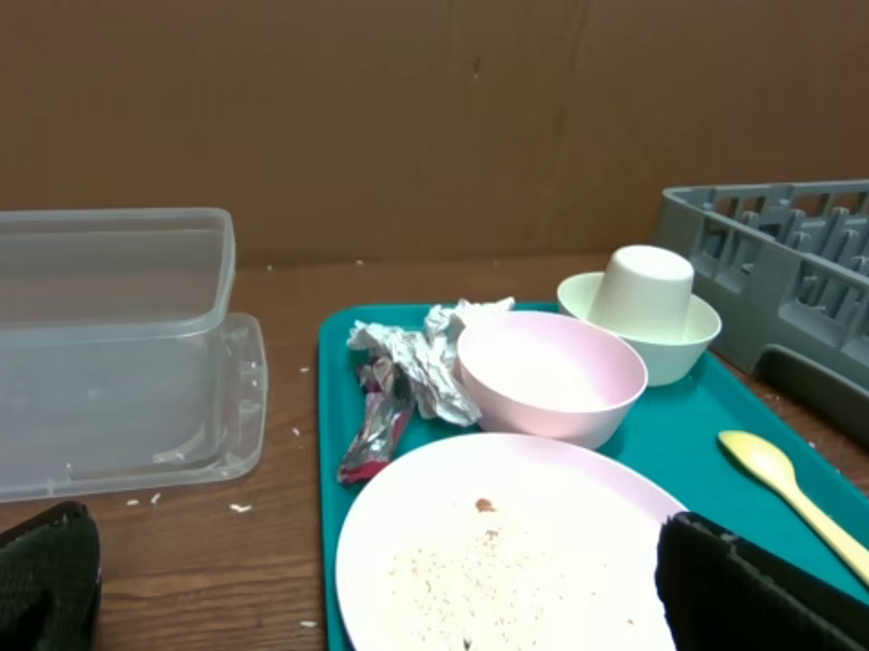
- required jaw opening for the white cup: 6.1 cm
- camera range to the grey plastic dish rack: 38.7 cm
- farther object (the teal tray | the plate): The teal tray
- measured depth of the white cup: 41.6 cm
